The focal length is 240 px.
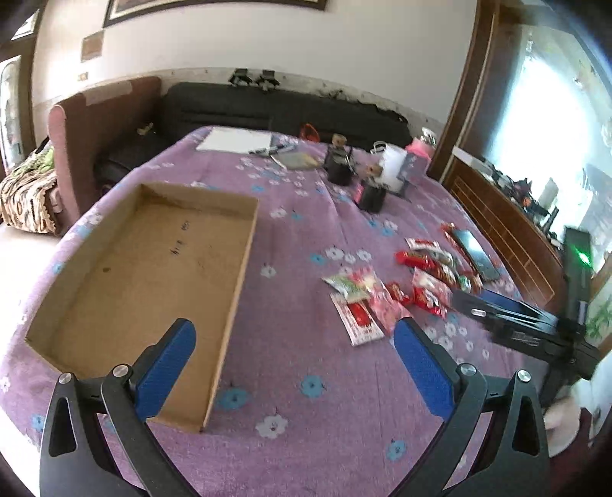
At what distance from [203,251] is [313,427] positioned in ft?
0.767

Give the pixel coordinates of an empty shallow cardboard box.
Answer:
[145,268]

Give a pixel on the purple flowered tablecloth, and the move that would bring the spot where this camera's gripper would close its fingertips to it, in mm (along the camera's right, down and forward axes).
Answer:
(306, 382), offset (11, 87, 63)

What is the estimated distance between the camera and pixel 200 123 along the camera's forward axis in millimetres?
1327

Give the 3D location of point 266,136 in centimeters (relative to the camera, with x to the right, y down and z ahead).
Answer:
(-8.5, -35.1, 66.2)

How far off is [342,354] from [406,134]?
68.70 inches

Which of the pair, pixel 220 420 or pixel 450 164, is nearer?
pixel 220 420

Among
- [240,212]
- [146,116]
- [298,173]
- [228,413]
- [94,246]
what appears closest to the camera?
[228,413]

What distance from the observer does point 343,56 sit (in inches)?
48.98

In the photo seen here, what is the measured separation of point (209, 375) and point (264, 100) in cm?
158.5

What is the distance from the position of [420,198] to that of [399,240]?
256 millimetres

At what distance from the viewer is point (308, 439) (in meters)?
0.151

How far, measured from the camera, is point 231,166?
0.488 metres

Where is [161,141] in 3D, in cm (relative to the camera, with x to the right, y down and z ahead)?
(-87.8, -72.0, 126.0)

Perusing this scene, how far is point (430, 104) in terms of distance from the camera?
4.640 feet

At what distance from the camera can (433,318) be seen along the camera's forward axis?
0.920ft

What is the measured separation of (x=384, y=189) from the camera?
16.60 inches

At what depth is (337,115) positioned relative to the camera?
1391 millimetres

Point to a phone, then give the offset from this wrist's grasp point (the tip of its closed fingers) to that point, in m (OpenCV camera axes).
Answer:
[473,256], offset (0.396, -0.021, 0.281)

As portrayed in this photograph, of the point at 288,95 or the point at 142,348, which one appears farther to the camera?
the point at 288,95

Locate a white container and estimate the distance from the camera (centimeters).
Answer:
(391, 169), 52.3 centimeters

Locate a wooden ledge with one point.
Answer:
(505, 225)
